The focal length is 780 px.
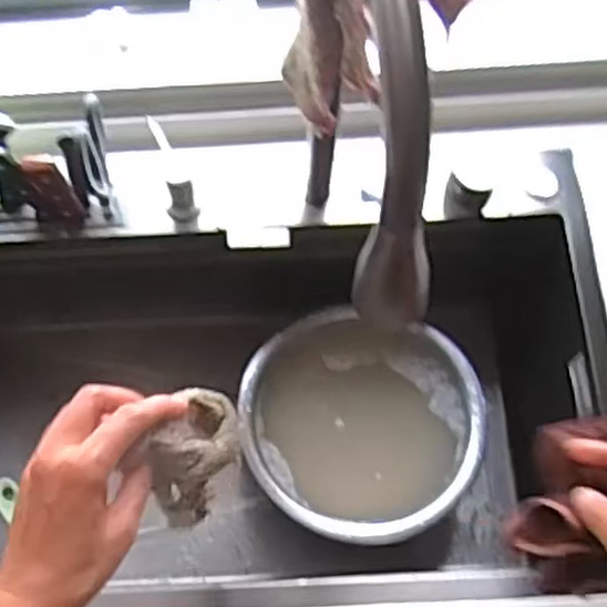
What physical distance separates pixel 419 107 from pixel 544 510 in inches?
10.75

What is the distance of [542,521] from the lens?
0.523 metres

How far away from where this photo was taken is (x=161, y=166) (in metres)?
0.795

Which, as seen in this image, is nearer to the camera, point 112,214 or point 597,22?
point 112,214

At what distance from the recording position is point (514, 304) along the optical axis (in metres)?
0.902

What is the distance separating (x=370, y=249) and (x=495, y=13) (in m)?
0.595

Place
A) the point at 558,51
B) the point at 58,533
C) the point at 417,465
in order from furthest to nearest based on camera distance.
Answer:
the point at 558,51, the point at 417,465, the point at 58,533

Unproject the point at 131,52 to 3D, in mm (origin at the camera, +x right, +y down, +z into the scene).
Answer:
(-174, -249, 798)

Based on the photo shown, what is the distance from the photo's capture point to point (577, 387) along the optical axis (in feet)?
2.644

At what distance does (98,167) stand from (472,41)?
1.684 ft

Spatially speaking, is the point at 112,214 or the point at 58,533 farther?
the point at 112,214

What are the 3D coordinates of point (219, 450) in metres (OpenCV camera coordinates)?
(-0.055, 0.096, 0.499)

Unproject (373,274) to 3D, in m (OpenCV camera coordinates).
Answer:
(0.046, -0.018, 0.535)

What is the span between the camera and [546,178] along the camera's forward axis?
2.834ft

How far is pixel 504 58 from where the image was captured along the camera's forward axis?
3.343 feet

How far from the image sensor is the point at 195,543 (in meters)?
0.884

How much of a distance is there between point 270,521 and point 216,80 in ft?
1.629

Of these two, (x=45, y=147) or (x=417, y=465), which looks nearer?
(x=45, y=147)

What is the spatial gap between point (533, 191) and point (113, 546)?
0.606m

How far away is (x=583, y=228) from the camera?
0.828 metres

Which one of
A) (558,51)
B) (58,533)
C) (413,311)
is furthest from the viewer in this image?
(558,51)

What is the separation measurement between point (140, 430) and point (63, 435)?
0.152 ft

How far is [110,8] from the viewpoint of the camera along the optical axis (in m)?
0.786
